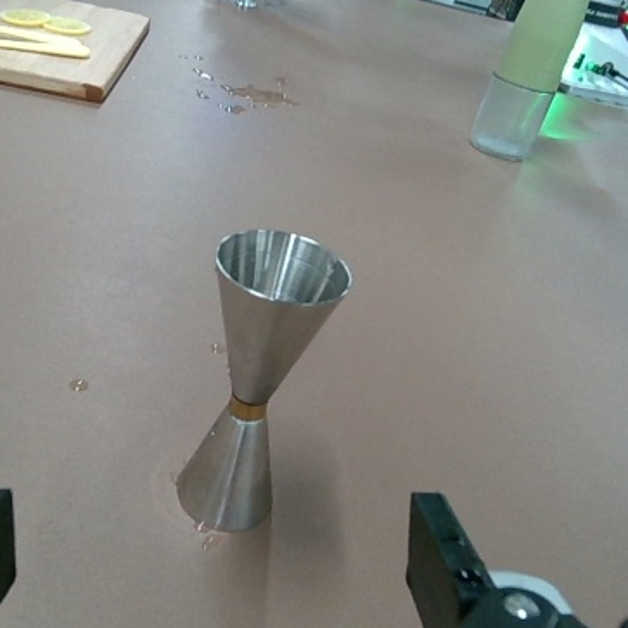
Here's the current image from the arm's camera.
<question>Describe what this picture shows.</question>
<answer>A metal double-cone measuring cup stands on a table with drops of liquid around it, with a wooden board holding lemon slices and a green and clear bottle behind it.</answer>
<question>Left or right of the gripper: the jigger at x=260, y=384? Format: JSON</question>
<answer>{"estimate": "right"}</answer>
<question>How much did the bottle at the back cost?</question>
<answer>Can't tell from the photo.</answer>
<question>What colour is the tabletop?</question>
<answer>The tabletop is a brownish grey.</answer>
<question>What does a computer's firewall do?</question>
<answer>It filters network traffic to block connections that aren't allowed.</answer>
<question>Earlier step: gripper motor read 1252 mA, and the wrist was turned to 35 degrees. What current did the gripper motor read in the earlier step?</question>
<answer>1252 mA</answer>
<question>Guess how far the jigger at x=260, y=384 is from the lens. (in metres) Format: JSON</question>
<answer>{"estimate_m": 0.244}</answer>
